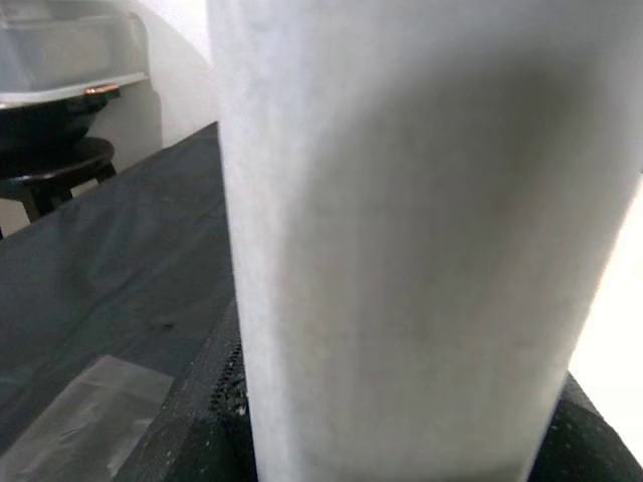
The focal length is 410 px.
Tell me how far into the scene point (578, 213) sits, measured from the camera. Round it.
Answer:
2 in
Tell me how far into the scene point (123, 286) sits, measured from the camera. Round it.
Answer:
12 in
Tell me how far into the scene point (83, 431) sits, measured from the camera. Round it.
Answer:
8 in
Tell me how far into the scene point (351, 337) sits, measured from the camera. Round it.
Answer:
2 in
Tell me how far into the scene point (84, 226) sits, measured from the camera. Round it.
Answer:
14 in
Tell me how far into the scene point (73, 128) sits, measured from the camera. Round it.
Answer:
30 in
